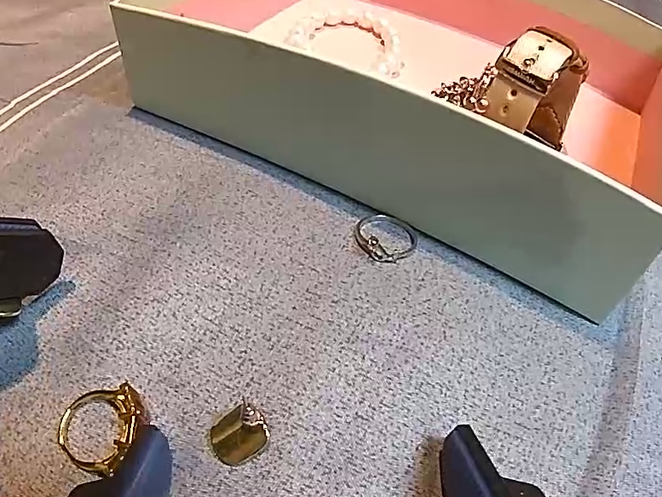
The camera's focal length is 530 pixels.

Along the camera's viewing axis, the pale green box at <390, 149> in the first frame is 5.7 inches out.
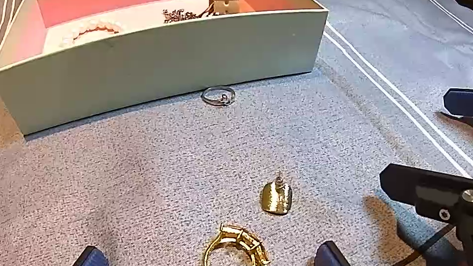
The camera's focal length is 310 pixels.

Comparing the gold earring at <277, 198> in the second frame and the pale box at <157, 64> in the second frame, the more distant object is the pale box.
